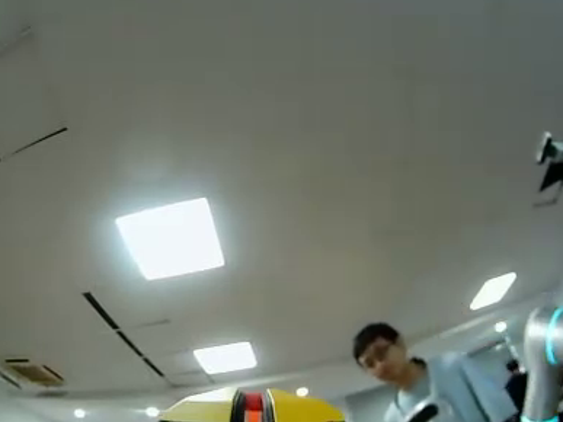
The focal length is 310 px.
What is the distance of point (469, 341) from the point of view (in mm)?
4533

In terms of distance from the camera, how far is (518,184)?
2.309 m

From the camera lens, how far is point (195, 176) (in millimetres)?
1703

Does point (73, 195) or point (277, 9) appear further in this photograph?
point (73, 195)

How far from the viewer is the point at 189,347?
9.238ft

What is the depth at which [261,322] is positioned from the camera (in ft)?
9.087

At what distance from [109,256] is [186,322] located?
40.00 inches

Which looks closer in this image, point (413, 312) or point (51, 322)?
point (51, 322)

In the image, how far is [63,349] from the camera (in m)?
2.441

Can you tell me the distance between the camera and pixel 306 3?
1208 mm

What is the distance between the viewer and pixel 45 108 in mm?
1190

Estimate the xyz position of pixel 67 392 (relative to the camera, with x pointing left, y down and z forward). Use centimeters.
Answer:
(311.7, 252.7, 310.1)

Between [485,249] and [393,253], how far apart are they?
4.359 feet

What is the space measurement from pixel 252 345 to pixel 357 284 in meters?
1.275

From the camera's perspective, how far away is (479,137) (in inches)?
74.59

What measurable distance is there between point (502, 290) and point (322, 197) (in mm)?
3751

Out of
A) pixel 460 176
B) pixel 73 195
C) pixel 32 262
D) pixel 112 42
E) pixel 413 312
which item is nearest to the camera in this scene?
pixel 112 42

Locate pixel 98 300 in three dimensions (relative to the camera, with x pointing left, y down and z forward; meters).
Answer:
(1.495, 0.689, 2.120)

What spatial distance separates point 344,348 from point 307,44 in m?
3.387

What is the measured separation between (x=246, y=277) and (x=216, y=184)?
0.885 m

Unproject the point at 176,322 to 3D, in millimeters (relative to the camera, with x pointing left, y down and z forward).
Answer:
(935, 980, 2512)

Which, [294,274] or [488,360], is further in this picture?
[488,360]

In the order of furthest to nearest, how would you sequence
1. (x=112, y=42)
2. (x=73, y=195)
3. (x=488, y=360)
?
(x=488, y=360), (x=73, y=195), (x=112, y=42)
